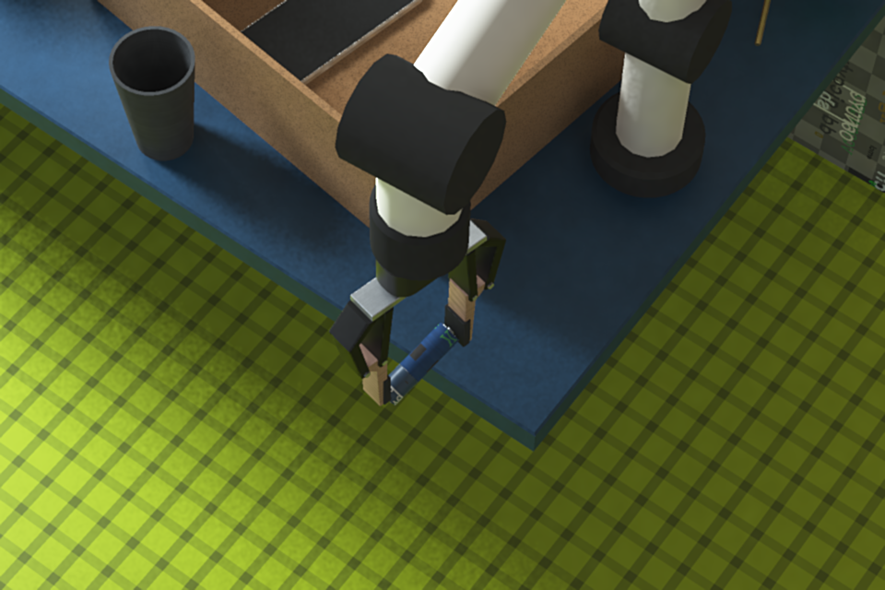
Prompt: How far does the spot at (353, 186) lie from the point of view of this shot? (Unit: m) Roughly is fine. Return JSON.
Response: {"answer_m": 1.8}

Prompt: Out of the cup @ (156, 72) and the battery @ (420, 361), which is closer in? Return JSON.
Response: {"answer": "battery"}

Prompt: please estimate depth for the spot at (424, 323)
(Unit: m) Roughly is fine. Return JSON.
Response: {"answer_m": 1.8}

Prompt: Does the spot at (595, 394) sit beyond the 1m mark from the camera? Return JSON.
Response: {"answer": true}

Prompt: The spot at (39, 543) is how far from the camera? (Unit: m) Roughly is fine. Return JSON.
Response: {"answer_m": 2.4}

